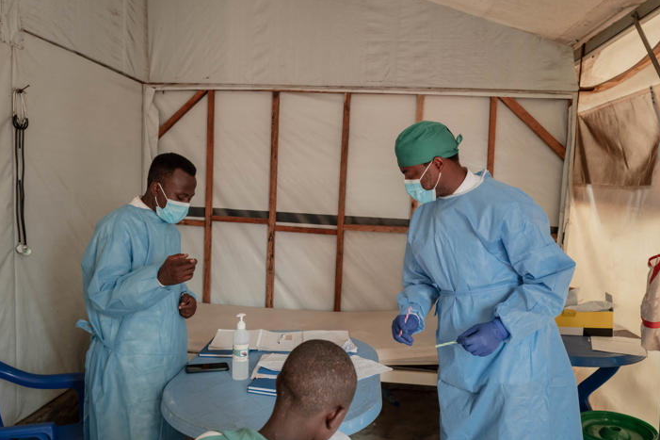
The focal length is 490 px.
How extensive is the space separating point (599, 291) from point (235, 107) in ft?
10.00

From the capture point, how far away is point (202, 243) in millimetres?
4213

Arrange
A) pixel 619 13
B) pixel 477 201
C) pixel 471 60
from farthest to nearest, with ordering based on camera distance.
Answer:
pixel 471 60, pixel 619 13, pixel 477 201

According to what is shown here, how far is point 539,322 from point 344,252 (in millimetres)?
2460

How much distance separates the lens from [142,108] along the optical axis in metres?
4.10

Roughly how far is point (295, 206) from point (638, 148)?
2.43m

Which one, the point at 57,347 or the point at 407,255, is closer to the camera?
the point at 407,255

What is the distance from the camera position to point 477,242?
1.76 meters

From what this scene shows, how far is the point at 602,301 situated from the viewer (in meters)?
2.73

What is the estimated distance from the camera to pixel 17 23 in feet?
8.83

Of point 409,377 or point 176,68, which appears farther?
point 176,68

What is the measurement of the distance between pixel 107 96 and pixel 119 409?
8.14ft

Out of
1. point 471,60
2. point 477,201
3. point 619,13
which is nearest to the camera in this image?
point 477,201

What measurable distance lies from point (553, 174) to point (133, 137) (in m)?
3.35

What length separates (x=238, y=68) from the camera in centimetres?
400

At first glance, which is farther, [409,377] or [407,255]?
[409,377]

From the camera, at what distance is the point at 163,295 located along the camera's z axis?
1847 millimetres

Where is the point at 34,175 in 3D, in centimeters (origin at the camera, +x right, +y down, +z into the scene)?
(-171, -26, 285)

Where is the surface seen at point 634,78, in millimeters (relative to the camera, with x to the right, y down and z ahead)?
(1801, -836, 2915)

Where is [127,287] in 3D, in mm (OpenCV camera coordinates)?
(-722, 242, 1749)

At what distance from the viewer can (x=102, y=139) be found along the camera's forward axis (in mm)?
3518

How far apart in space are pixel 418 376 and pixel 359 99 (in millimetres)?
2172

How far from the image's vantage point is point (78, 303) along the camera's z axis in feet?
10.7
